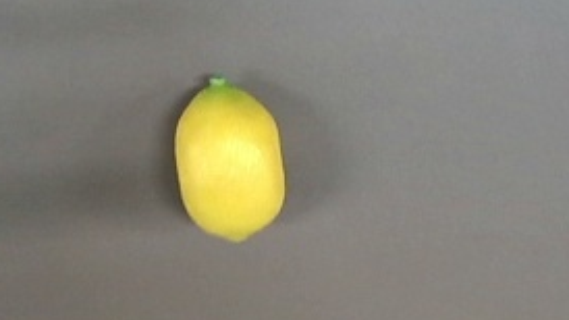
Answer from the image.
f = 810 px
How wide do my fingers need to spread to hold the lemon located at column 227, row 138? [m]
approx. 0.057 m
